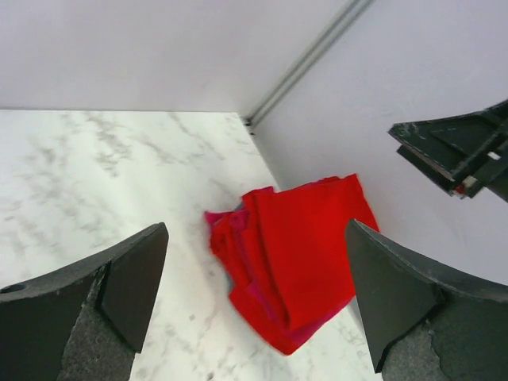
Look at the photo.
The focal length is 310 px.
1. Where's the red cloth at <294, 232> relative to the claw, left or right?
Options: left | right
right
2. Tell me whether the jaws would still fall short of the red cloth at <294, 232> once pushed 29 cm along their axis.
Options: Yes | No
No
